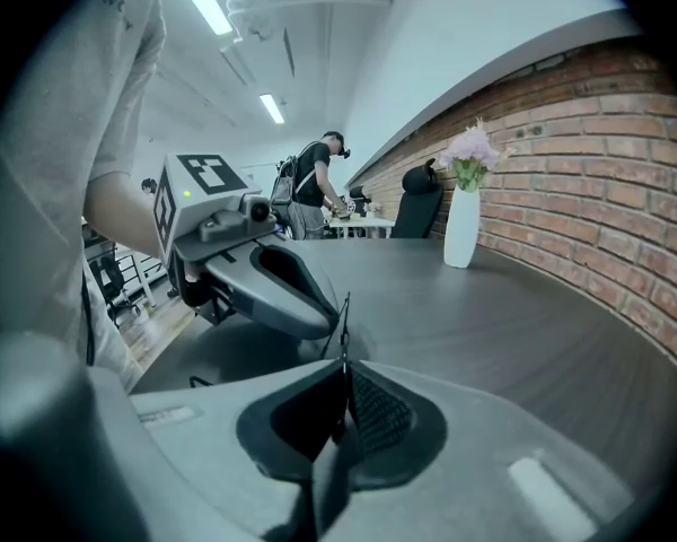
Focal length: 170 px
(1) Depth of point (423, 370) from the viewer? Round it.
Solution: 13 centimetres
(2) For point (201, 314) and point (264, 270), how much farther from the camera is the first? Round it.
Solution: 3 centimetres
(3) Based on this photo, what's the distance between point (425, 148) and point (423, 370)? Round it.
Solution: 129 centimetres
(4) Estimate depth: point (324, 294). Round it.
Solution: 14 centimetres
